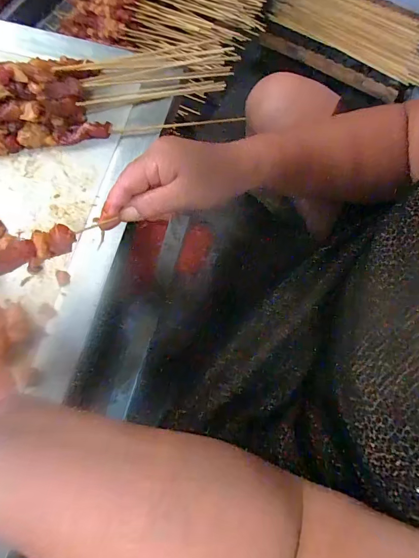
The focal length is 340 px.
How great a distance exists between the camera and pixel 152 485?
0.23 metres

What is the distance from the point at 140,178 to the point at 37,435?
18.1 cm

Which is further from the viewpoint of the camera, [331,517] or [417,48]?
[417,48]

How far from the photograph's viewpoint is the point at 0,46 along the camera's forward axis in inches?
14.98

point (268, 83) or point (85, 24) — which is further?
point (85, 24)

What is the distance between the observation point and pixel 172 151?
274 millimetres

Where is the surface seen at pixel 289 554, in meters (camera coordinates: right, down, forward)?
(0.048, 0.155, 0.221)

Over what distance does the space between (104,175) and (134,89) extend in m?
0.09

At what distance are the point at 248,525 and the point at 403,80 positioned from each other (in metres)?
0.77

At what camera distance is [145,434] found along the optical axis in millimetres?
257

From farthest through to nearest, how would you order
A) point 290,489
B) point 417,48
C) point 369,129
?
1. point 417,48
2. point 369,129
3. point 290,489

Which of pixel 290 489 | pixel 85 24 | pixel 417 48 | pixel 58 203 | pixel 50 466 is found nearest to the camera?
pixel 50 466

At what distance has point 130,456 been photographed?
9.32 inches

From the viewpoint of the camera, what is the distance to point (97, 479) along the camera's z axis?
0.23 metres

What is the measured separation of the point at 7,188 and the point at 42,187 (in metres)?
0.03

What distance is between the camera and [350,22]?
0.62 metres

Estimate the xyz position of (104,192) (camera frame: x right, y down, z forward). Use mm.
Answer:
(-101, -89, 345)

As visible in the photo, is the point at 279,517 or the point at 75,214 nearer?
the point at 279,517

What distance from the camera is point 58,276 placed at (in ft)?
1.11

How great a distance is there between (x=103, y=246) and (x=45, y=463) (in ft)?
0.57

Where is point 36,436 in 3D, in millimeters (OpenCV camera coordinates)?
(-95, 85, 229)

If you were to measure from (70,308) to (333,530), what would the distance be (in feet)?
0.86

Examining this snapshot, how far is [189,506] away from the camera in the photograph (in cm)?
22.7
